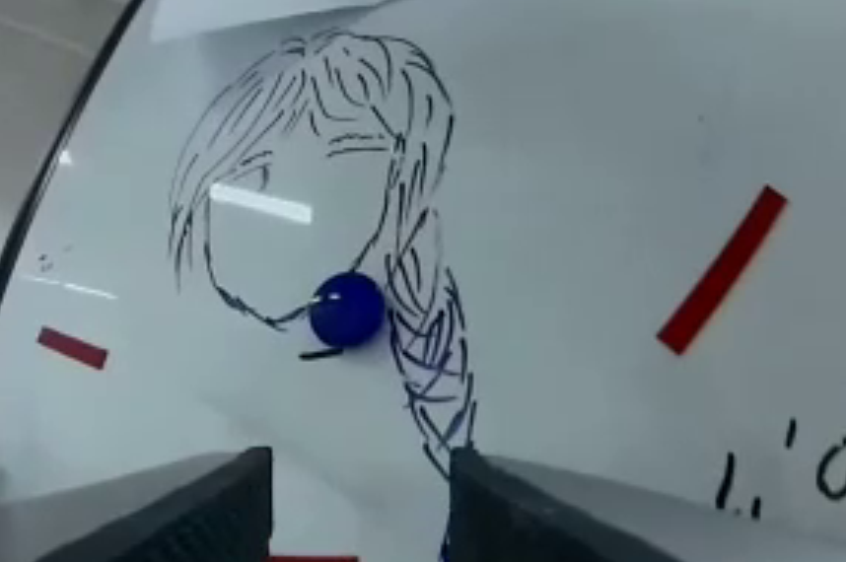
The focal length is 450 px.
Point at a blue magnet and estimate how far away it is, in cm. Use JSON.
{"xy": [344, 309], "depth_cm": 16.1}
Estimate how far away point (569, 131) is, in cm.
17.8
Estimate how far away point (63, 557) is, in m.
0.045
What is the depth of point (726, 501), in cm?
10.0
